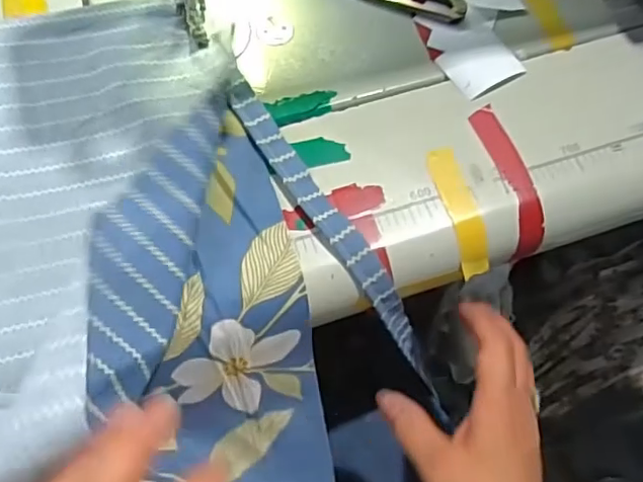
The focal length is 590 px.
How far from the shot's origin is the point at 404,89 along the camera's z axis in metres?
0.371

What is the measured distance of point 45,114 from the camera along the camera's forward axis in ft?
1.150

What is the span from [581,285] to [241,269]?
0.508 meters

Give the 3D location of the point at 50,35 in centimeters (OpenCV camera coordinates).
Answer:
(-17.5, -13.2, 36.9)

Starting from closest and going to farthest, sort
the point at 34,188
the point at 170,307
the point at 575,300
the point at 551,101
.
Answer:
1. the point at 170,307
2. the point at 34,188
3. the point at 551,101
4. the point at 575,300

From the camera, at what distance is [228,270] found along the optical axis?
317 millimetres

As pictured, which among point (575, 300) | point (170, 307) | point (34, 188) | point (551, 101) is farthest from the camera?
point (575, 300)

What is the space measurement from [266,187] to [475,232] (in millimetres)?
123

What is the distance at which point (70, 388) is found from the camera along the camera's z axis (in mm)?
223

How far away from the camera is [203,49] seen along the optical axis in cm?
37.4

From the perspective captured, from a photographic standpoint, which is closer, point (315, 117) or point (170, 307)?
point (170, 307)

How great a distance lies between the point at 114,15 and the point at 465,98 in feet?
0.773

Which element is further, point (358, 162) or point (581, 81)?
point (581, 81)

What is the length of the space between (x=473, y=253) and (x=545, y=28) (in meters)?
0.173

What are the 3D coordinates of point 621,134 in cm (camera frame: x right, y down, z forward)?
(18.8, -6.7, 37.1)

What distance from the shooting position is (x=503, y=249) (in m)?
0.348

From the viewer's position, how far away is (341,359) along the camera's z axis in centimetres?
51.5

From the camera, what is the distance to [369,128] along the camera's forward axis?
1.176 feet

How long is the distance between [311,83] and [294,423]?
0.698ft

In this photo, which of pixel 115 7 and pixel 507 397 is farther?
pixel 115 7

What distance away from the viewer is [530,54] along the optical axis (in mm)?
387

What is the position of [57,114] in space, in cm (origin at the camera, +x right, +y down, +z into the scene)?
(-16.1, -7.7, 35.1)

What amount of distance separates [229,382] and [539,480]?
0.577 ft
